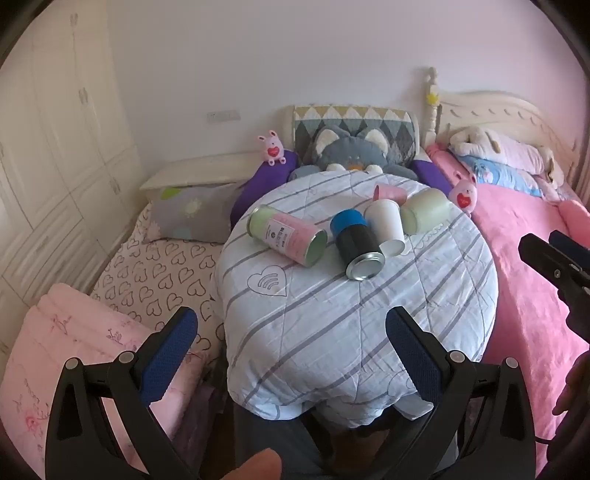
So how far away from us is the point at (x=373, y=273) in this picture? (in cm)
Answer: 33.7 centimetres
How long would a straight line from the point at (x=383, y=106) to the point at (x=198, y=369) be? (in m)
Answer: 1.553 metres
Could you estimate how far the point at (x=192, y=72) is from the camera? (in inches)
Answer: 44.4 inches
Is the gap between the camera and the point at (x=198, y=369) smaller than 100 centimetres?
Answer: yes
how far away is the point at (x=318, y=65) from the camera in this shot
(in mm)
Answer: 1013 millimetres
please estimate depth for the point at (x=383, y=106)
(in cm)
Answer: 109.2 centimetres
